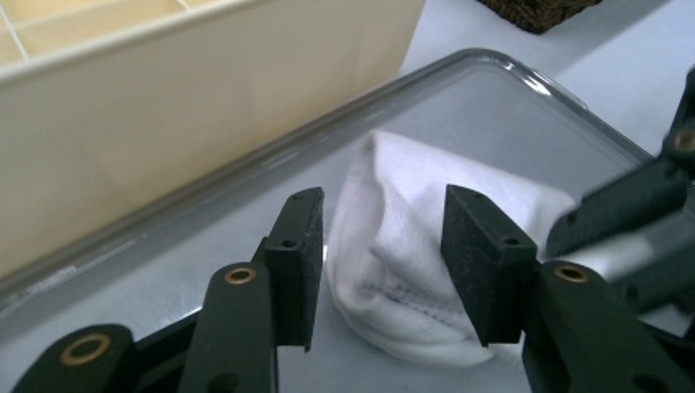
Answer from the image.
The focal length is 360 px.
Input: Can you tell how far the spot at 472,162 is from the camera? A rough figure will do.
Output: 130 millimeters
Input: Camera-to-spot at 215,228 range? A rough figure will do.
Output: 152 millimeters
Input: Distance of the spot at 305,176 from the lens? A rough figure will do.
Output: 170 millimeters
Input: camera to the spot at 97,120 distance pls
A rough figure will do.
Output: 103 millimeters
